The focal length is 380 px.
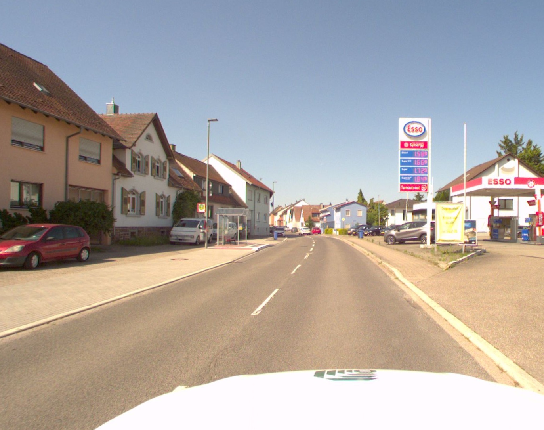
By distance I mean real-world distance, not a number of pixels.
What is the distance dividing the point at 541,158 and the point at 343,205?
36.3m

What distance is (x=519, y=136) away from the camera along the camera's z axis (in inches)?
2204

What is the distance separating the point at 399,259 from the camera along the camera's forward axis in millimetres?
14880

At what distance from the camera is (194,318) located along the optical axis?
266 inches

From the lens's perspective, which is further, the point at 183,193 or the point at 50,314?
the point at 183,193

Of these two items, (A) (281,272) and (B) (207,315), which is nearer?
(B) (207,315)

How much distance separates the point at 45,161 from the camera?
70.9ft

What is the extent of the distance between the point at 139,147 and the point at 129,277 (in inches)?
743

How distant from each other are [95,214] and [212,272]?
33.0 feet

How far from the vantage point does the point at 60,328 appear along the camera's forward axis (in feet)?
21.3

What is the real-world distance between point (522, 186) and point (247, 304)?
83.5 feet

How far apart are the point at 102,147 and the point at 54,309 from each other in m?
19.5

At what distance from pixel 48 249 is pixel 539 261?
17470mm

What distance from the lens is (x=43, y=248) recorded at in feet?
47.3

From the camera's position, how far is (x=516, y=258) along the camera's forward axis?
46.2ft

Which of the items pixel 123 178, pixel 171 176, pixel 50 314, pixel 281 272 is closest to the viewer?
pixel 50 314

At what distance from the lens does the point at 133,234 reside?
28.8m

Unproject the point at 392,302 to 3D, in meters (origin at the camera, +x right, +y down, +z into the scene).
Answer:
(2.41, 1.70, 7.26)

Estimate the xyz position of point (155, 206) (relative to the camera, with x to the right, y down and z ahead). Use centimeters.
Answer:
(-847, -59, 3130)

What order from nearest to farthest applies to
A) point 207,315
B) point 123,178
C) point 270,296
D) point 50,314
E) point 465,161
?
point 207,315 → point 50,314 → point 270,296 → point 465,161 → point 123,178

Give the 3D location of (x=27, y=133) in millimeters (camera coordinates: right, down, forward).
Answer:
(-11255, -3782, 20733)

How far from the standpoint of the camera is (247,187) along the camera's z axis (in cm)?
5296

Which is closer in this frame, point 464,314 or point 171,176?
point 464,314
